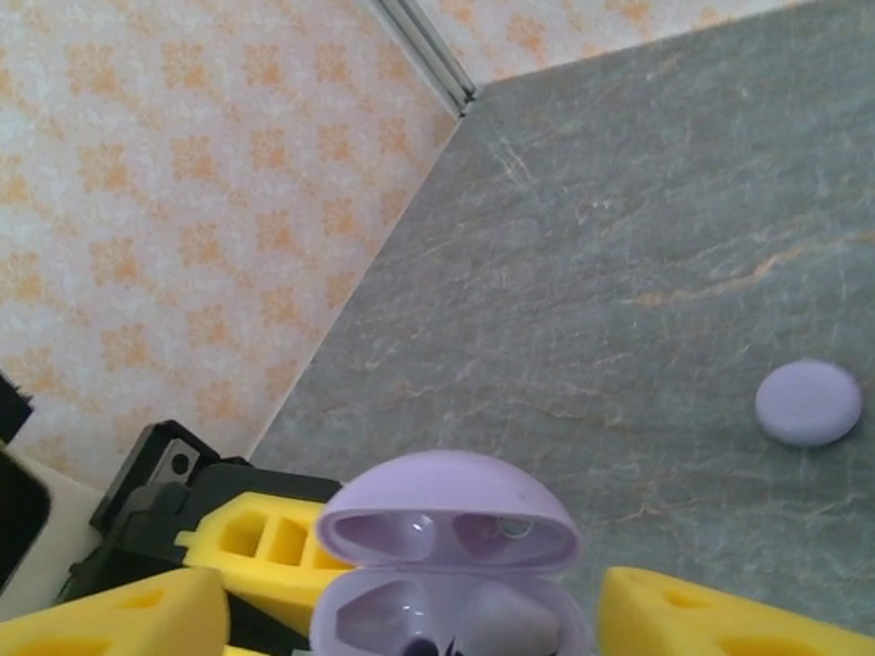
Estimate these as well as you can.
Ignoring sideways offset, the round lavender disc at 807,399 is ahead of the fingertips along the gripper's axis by 0.219 m.
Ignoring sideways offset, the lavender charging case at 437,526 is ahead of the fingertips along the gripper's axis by 0.016 m.
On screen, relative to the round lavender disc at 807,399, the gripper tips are lower.
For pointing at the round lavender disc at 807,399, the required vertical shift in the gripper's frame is down.
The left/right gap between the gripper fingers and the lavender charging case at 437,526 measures 0.004 m to the right.
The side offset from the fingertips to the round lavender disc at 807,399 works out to 0.212 m to the right.
